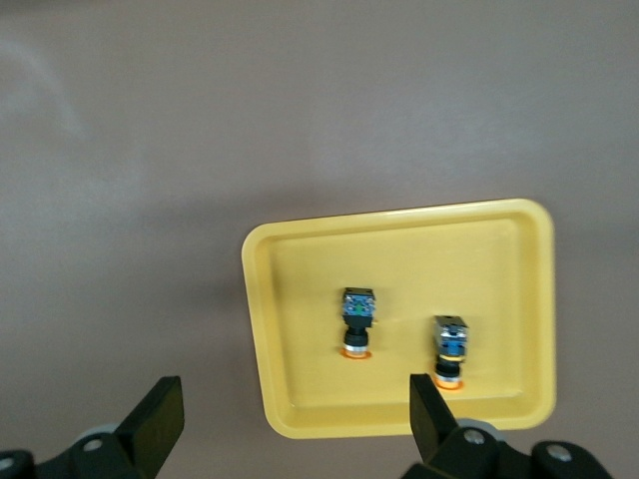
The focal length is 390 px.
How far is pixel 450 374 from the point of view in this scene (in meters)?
0.428

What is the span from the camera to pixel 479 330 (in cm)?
45.1

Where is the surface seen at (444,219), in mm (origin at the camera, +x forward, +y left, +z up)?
(413, -131, 24)

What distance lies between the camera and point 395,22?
0.404 m

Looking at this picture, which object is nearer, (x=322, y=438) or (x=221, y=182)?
(x=221, y=182)

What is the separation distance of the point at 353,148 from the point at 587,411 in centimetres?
41.3

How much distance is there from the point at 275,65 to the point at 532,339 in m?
0.419

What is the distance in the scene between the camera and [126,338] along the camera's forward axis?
49.6 cm

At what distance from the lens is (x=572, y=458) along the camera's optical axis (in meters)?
0.091

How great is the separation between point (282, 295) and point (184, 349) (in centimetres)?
14.8

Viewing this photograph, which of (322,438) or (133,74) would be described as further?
(322,438)

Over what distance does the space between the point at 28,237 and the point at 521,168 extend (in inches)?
23.51

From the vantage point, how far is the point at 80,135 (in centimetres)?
45.8

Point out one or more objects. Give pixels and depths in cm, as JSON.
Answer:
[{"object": "tray", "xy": [300, 299], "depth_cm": 46.6}]

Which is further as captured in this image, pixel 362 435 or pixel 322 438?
pixel 322 438

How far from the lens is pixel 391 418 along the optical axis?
0.460m

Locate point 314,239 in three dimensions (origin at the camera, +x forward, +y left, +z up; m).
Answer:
(0.452, 0.009, 0.002)

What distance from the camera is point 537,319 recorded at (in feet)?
1.380
